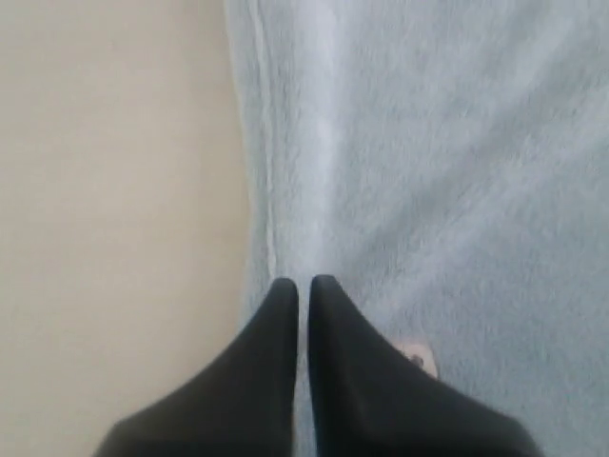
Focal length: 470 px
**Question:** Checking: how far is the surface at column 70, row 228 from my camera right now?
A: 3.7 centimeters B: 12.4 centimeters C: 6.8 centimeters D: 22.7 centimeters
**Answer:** D

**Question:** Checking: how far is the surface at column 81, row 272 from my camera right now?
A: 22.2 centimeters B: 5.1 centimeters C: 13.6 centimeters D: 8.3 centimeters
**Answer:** A

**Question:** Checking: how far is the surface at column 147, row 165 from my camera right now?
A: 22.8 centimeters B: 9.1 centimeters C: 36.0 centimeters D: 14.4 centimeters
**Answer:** A

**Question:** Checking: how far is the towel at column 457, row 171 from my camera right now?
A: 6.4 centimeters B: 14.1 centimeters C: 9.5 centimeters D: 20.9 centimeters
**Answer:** D

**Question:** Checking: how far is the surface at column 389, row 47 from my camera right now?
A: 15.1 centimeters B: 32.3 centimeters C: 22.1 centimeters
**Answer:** C

